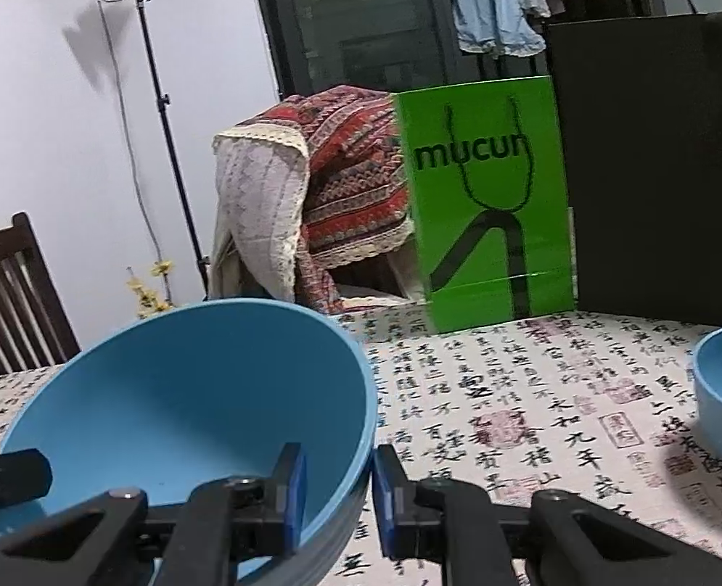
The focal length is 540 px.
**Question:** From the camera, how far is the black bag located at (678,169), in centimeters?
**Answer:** 49.1

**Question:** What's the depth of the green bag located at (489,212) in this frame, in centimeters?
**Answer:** 59.2

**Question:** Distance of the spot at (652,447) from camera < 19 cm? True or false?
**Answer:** false

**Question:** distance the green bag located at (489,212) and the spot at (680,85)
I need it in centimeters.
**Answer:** 26.2

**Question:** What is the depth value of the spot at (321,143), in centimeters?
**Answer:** 111.3

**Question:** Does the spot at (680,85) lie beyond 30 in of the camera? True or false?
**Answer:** false

